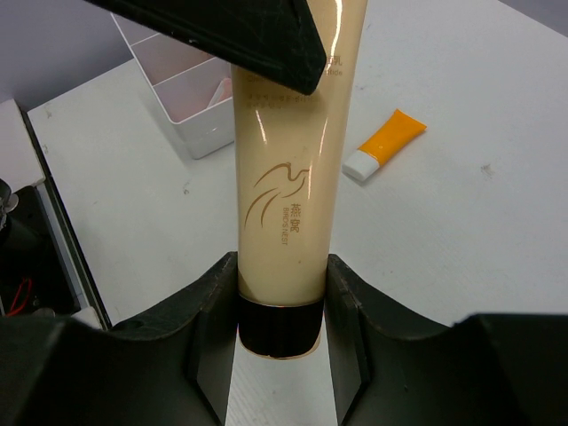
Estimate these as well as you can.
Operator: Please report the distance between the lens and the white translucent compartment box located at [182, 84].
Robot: Maybe 40.4 cm.
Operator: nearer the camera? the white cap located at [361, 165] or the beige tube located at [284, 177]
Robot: the beige tube
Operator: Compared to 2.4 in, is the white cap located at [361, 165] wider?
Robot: No.
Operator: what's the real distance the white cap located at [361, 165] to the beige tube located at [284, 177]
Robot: Around 30.5 cm, point to point.
